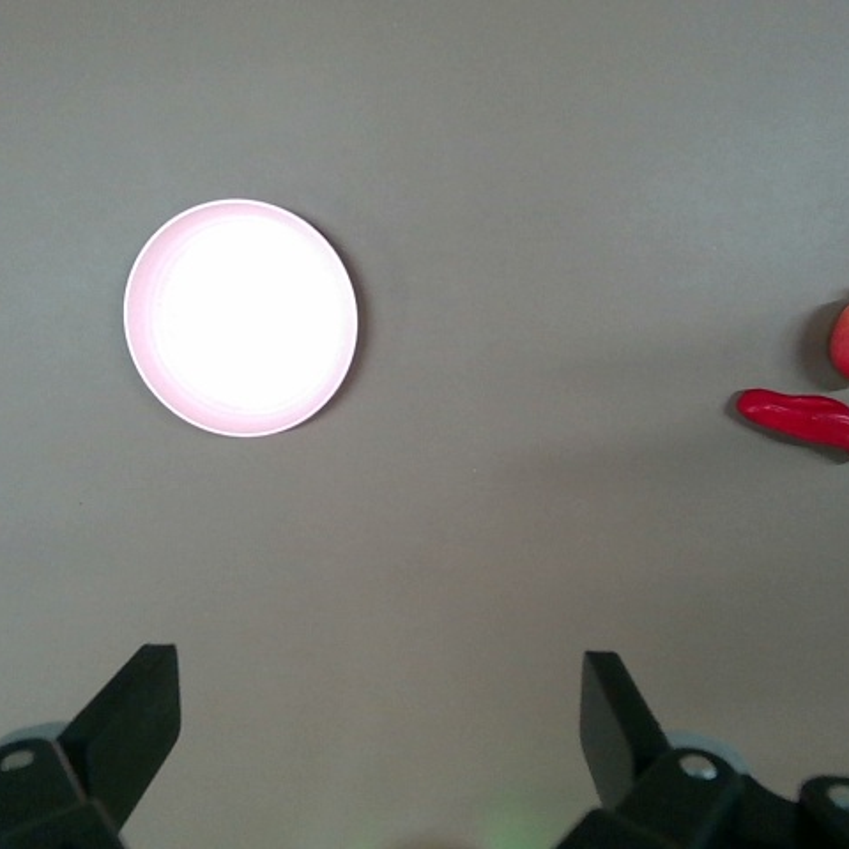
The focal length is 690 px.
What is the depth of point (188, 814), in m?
0.694
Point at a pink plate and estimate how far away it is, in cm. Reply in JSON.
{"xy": [239, 301], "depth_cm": 59.4}
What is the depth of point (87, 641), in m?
0.661
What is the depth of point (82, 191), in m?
0.585
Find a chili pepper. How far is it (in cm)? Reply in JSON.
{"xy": [821, 420], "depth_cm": 58.1}
